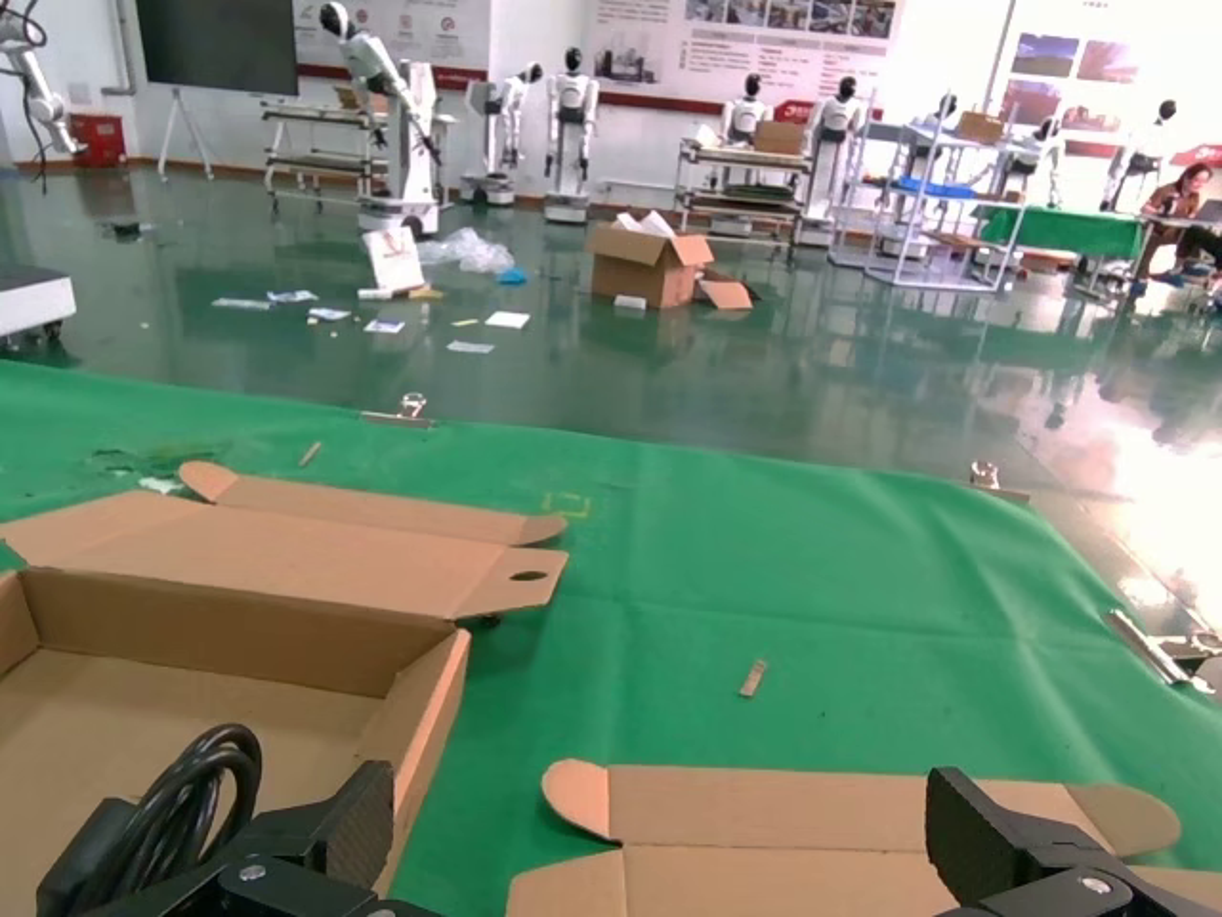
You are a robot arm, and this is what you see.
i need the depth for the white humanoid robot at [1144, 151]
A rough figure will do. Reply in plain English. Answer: About 494 cm.
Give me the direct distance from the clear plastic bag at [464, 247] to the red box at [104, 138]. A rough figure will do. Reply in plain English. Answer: About 338 cm apart.
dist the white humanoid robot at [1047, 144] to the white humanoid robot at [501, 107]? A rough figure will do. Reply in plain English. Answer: Roughly 402 cm in a straight line.
